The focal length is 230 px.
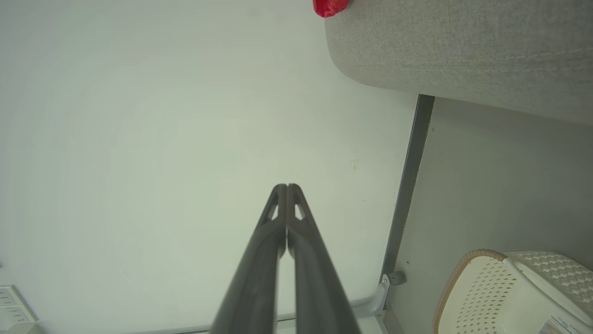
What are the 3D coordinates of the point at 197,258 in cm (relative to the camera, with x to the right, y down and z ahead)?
(-33.5, 24.5, 74.3)

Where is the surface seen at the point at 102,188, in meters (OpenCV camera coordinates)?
(-0.519, 0.009, 0.580)

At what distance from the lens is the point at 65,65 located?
0.446 m

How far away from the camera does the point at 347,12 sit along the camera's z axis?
29.5 centimetres

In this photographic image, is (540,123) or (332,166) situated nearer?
(540,123)

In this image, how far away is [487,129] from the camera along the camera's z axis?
1.557 ft

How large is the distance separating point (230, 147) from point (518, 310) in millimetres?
736

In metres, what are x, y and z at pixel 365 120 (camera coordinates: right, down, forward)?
(0.180, -0.173, 0.608)

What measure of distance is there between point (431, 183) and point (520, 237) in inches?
10.20

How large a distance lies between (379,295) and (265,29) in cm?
95.6

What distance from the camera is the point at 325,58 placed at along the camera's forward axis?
0.522 meters

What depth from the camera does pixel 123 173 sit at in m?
0.572

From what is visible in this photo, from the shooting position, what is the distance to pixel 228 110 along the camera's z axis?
546mm

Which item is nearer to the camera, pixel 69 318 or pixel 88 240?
pixel 88 240

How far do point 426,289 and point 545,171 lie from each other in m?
0.494

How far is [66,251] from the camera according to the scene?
2.110 feet

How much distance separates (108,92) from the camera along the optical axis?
48.5 cm

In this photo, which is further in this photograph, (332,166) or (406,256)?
(406,256)

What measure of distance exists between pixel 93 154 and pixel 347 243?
2.589 feet

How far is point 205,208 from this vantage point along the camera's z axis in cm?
66.3

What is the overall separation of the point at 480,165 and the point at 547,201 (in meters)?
0.145

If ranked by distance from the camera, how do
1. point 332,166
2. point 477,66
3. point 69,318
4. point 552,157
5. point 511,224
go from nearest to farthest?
point 477,66 < point 552,157 < point 511,224 < point 332,166 < point 69,318

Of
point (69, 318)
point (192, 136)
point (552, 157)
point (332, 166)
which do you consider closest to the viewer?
point (552, 157)
